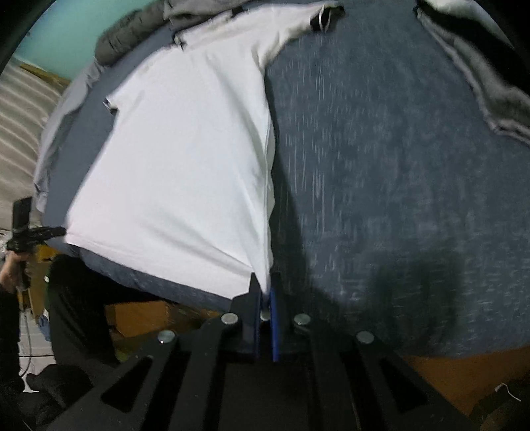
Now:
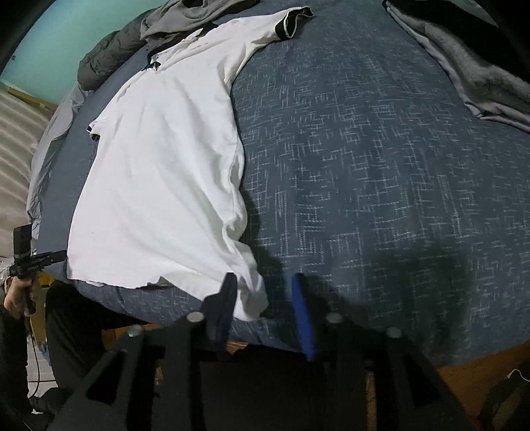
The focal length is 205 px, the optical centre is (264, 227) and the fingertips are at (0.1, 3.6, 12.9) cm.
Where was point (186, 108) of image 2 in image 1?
[216, 88]
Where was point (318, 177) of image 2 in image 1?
[352, 166]
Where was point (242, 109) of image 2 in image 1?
[278, 94]
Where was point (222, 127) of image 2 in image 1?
[255, 110]
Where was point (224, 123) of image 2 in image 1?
[257, 106]
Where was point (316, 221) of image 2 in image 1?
[350, 205]
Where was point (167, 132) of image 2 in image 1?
[193, 110]
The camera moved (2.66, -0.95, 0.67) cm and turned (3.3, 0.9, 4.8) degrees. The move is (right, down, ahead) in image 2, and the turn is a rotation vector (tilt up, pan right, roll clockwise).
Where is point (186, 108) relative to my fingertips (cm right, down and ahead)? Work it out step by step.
Match in image 1: (216, 88)
Lens distortion: too large to triangulate
Depth ≈ 24.7 cm
Right of the camera ≈ -11.5 cm
Down from the camera ≈ -17.5 cm
From the fingertips = (right, down, depth) − fingertips = (-11.5, -17.5, 24.7) − (0.1, 3.6, 12.9) = (-11.6, -21.1, 11.8) cm
Is that point where the fingertips would close? no
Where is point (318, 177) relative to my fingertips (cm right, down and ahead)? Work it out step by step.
Match in image 1: (352, 166)
Lens distortion: too large to triangulate
Depth ≈ 15.7 cm
Right of the camera ≈ 4.3 cm
Down from the camera ≈ -4.0 cm
From the fingertips = (right, down, depth) − fingertips = (4.3, -4.0, 15.7) − (0.1, 3.6, 12.9) = (4.2, -7.6, 2.8) cm
Is that point where the fingertips would close? no
